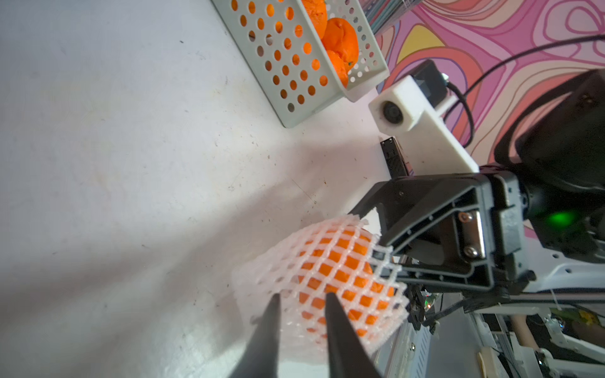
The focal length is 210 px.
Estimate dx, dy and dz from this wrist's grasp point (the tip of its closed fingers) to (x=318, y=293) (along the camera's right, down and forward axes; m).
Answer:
(0.007, 0.002, 0.014)

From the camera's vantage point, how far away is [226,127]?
0.591 feet

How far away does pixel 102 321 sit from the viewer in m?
0.098

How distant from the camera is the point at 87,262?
99mm

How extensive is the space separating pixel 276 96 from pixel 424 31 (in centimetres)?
56.2

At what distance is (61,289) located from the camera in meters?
0.092

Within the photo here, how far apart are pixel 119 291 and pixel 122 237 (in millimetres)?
25

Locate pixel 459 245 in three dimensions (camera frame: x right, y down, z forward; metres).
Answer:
(0.103, 0.037, 0.140)

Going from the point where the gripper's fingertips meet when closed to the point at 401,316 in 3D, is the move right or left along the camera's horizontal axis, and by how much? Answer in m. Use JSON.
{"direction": "right", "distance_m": 0.056}

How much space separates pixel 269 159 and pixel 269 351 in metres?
0.162

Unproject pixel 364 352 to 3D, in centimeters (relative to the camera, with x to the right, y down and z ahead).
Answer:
(1.8, 4.6, 6.2)

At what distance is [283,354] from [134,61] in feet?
0.642

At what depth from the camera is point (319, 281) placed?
4.44 inches

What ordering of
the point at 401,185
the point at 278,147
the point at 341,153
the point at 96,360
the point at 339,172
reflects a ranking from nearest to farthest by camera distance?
the point at 96,360 < the point at 401,185 < the point at 278,147 < the point at 339,172 < the point at 341,153

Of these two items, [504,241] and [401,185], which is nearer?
[504,241]

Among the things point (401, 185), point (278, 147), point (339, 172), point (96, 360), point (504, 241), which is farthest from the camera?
point (339, 172)

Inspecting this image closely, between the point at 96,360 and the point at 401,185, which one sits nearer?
the point at 96,360

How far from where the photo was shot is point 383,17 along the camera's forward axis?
494 mm

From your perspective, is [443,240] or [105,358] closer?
[105,358]

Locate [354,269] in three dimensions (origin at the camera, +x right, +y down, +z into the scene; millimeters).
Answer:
(28, 43, 117)

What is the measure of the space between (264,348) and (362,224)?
0.299 feet

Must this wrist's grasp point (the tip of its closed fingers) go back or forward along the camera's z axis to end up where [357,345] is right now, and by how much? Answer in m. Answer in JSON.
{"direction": "back", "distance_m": 0.030}

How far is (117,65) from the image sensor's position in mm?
133

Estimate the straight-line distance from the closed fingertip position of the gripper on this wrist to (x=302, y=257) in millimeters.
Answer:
28

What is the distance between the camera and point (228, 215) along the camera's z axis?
0.158 meters

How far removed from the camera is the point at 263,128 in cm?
21.5

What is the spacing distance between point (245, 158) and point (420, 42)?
62.6 cm
